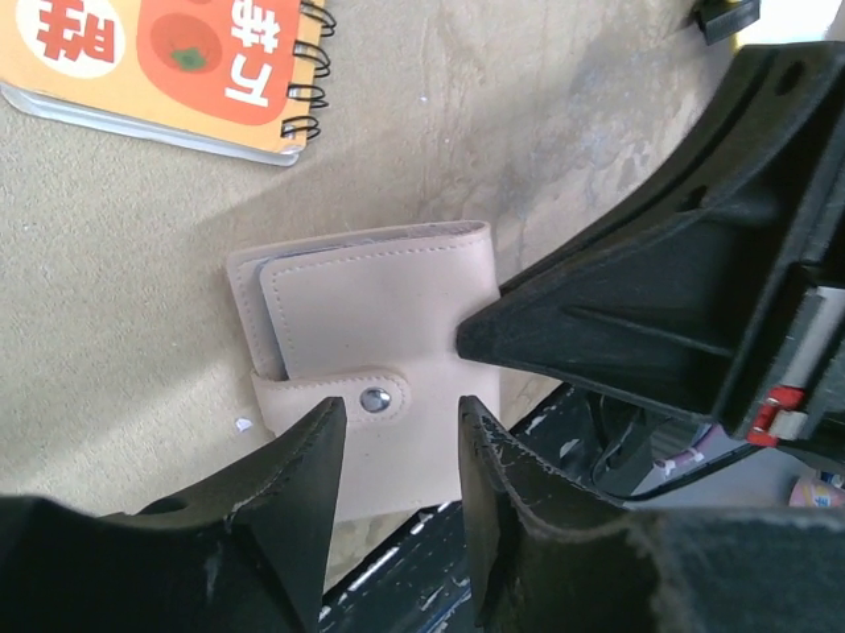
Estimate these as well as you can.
[request] am I lined up on the beige card holder @ (350, 315) to within 3 cm
[reply] yes
[request] Along the approach axis, how far is the beige card holder @ (350, 315) ahead of the jaws (centimetres)? Reply in plain English.
[reply] Estimated 3 cm.
